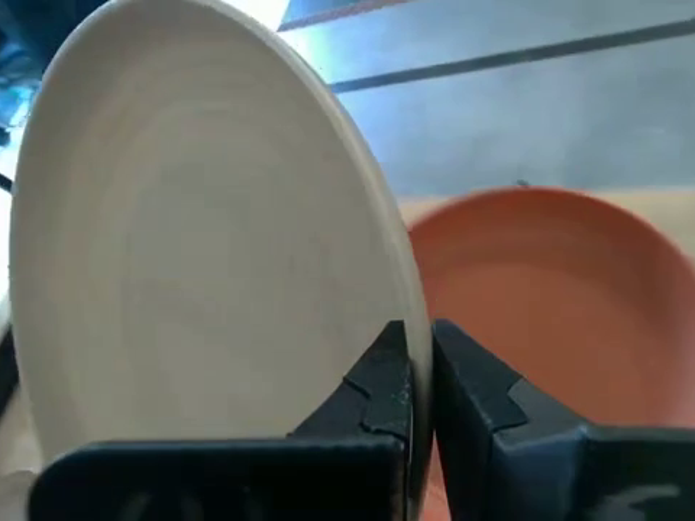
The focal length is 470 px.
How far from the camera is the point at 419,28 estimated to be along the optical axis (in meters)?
2.12

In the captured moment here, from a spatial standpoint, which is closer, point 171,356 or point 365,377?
point 365,377

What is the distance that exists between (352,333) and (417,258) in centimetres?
18.2

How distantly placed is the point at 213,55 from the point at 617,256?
227 mm

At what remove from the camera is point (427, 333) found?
0.09 meters

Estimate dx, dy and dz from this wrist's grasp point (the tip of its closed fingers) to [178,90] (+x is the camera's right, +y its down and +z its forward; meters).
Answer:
(-0.074, -0.076, 0.052)

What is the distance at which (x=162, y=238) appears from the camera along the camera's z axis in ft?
0.60

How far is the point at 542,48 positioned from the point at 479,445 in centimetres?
200.6

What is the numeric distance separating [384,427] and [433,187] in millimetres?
1628

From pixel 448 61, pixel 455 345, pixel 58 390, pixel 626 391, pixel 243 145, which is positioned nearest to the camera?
pixel 455 345

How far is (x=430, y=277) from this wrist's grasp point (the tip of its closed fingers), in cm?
20.2

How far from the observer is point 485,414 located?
6.3cm

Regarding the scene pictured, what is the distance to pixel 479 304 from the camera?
0.959 ft

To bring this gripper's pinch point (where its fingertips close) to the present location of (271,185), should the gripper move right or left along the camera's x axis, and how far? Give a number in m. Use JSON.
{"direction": "left", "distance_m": 0.040}

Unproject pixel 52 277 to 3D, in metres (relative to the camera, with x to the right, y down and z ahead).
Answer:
(-0.124, 0.007, 0.205)

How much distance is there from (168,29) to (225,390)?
0.12 meters

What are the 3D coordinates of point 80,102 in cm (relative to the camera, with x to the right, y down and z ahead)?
(-9.8, -5.8, 17.8)

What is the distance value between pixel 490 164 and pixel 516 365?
4.685 ft

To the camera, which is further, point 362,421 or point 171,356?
point 171,356

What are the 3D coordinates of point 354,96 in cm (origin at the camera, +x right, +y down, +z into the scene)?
(3.3, -72.9, 208.7)

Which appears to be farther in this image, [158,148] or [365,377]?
[158,148]

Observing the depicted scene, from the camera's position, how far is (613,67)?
155.7 centimetres

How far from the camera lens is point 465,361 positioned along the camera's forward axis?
0.08 m

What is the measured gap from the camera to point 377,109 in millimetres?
1975

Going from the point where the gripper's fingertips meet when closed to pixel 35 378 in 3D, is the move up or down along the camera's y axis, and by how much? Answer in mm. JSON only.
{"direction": "down", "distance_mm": 30}

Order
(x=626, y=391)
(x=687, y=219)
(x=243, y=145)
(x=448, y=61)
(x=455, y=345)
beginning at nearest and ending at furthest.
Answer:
(x=455, y=345)
(x=243, y=145)
(x=626, y=391)
(x=687, y=219)
(x=448, y=61)

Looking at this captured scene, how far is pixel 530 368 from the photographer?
0.26 meters
